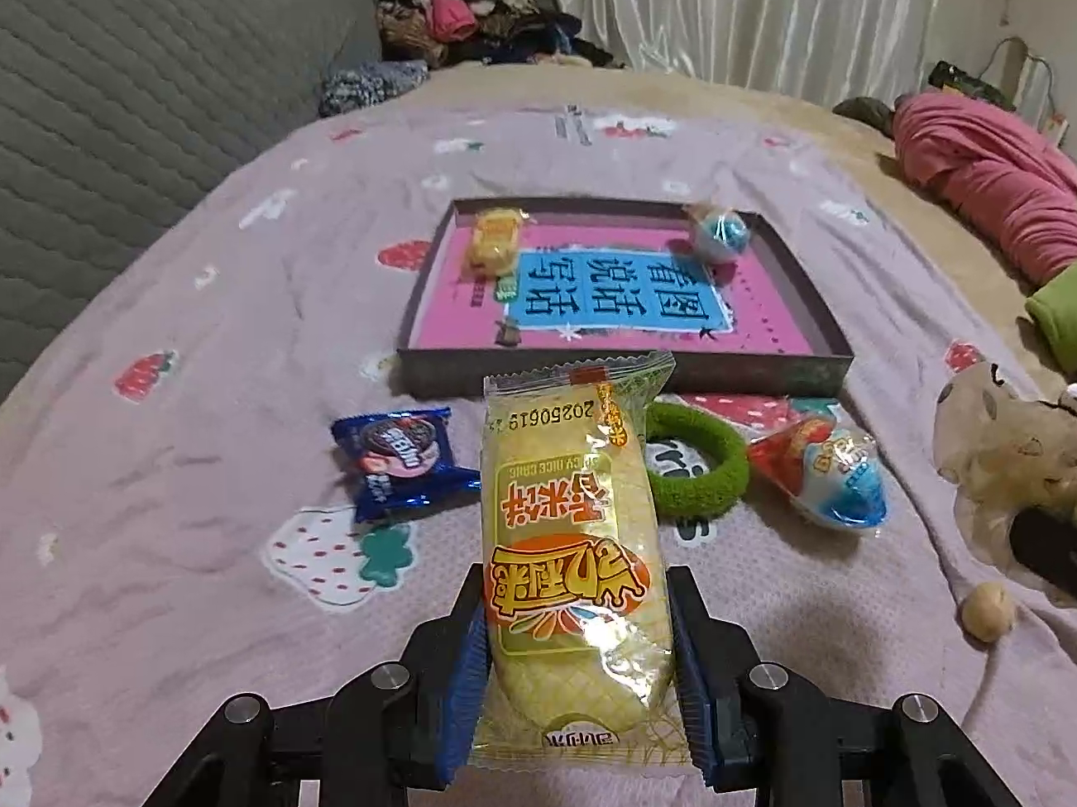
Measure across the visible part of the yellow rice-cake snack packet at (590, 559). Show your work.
True span ≈ 3.7 cm
Opposite edges: (484, 560), (660, 559)
Span in pixels = √((660 − 484)² + (560 − 559)²) = 176 px
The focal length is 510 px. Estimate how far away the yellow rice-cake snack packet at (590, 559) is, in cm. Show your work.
Distance = focal length × true span / span in pixels = 510 × 3.7 / 176 = 10.7 cm
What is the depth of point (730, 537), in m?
0.245
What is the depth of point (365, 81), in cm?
90.6
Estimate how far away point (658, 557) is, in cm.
10.6
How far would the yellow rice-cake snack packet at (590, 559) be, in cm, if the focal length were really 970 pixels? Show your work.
Distance = focal length × true span / span in pixels = 970 × 3.7 / 176 = 20.4 cm
